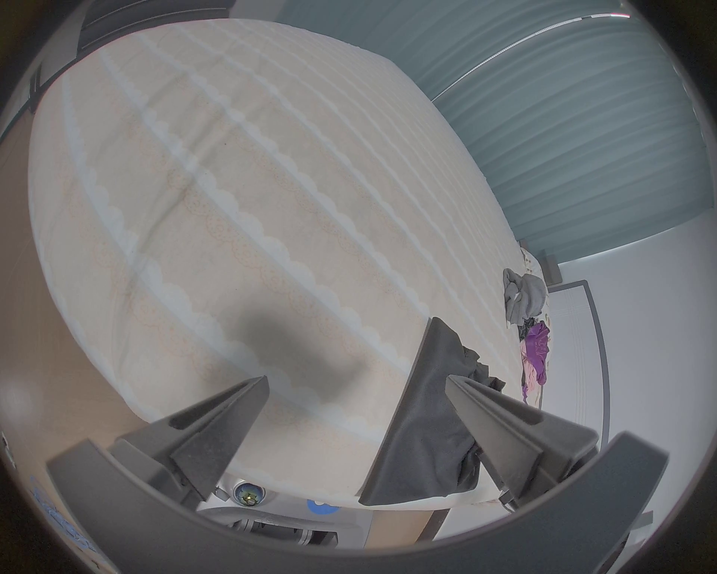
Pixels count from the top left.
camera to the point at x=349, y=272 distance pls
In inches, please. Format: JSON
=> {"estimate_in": 7.2}
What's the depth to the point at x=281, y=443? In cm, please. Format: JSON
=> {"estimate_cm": 11.1}
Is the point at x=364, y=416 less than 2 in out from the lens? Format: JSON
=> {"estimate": false}
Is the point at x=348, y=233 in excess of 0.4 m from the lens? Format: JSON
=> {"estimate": false}
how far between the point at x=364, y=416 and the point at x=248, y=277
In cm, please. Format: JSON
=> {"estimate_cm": 15.3}
